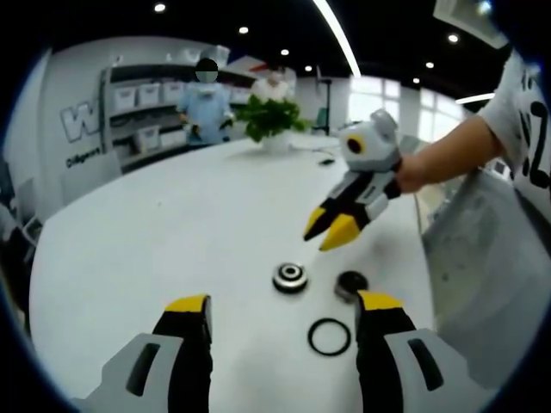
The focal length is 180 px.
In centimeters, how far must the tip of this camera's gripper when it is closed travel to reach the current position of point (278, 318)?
8.1

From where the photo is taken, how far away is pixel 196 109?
135.5 cm

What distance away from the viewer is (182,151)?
2.43 metres

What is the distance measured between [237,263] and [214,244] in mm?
60

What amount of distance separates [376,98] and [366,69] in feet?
3.02

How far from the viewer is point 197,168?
2.261 ft

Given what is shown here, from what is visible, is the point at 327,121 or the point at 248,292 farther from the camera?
the point at 327,121

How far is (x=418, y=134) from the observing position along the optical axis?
3518 millimetres

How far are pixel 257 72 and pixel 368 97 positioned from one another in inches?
119.26

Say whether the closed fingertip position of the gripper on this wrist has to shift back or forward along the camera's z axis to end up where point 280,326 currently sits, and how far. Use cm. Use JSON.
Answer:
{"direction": "forward", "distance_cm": 4.9}

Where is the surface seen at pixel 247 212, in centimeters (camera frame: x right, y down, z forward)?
(-6.7, 0.1, 37.3)

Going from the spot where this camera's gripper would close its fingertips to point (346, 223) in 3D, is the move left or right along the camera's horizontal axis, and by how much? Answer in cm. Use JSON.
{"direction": "right", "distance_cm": 6.8}

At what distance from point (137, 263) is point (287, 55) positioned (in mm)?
5438

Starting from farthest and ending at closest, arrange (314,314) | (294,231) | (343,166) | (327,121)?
(327,121) > (343,166) > (294,231) > (314,314)

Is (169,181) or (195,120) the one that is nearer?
(169,181)

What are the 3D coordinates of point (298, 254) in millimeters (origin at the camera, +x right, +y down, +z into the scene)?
(27, 63, 266)

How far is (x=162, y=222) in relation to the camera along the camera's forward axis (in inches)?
13.00

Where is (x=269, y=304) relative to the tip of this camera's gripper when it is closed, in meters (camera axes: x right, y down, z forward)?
(-0.016, 0.047, 0.075)

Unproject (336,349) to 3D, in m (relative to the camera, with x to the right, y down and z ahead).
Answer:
(0.055, 0.137, 0.138)

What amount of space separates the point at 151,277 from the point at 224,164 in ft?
1.94

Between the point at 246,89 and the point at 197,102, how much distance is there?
1.86 metres

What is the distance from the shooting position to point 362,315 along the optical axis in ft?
0.27

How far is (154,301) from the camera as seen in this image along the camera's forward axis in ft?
0.56

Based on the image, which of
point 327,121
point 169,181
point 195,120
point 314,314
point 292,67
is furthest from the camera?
point 292,67

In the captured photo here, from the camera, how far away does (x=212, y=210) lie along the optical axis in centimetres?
37.6

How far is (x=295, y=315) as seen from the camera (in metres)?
0.18
